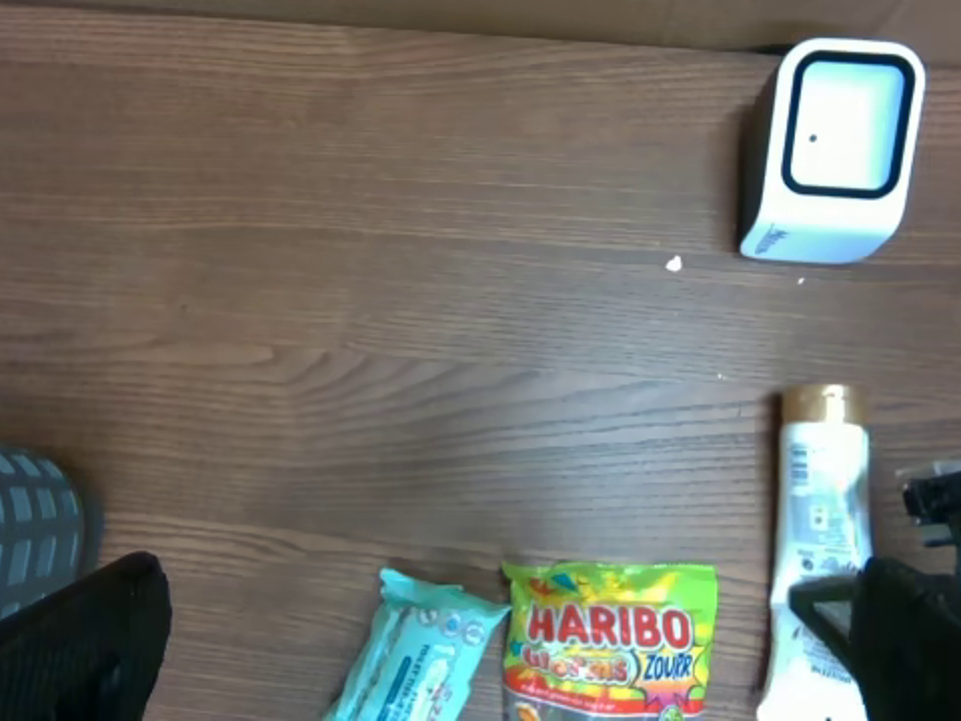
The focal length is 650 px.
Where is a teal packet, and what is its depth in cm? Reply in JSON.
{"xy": [407, 683], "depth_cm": 38.9}
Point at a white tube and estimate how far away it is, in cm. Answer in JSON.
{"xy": [825, 531], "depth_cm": 39.9}
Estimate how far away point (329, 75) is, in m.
0.493
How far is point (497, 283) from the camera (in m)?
0.464
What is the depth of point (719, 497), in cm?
43.8
